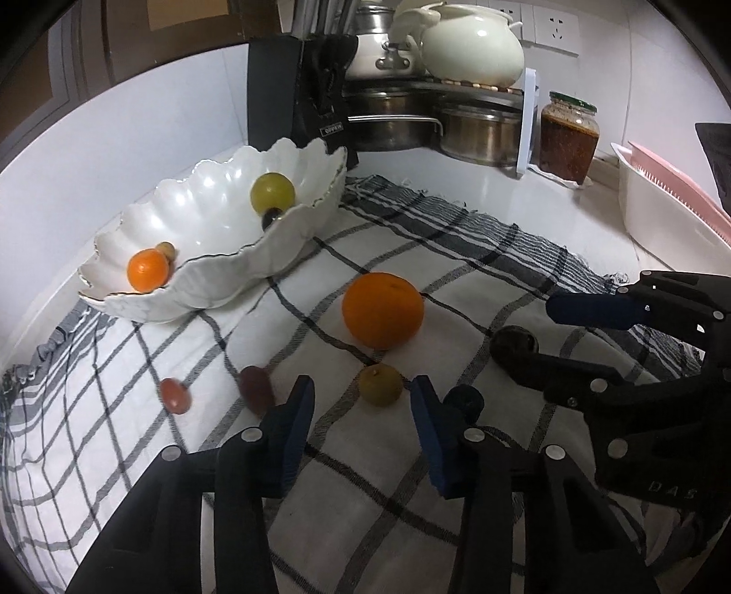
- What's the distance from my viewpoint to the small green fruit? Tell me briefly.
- The distance from the camera to the small green fruit is 131 mm.
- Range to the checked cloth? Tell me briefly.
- Looking through the camera, the checked cloth is about 114 mm away.
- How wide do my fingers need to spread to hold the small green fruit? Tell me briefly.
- To grasp the small green fruit, the gripper must open about 23 mm.
